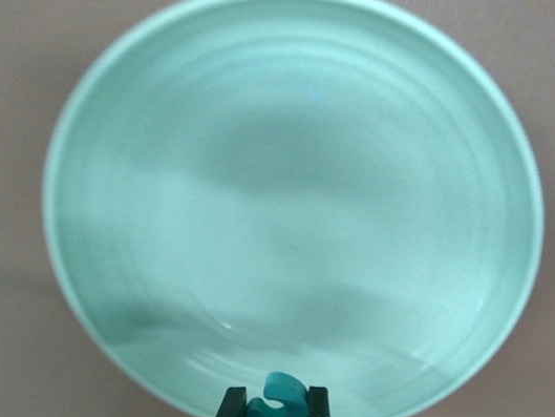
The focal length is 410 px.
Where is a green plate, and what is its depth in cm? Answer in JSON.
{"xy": [293, 210], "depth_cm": 17.7}
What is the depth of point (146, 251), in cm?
18.6
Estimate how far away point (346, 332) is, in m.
0.203
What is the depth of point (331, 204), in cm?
17.5
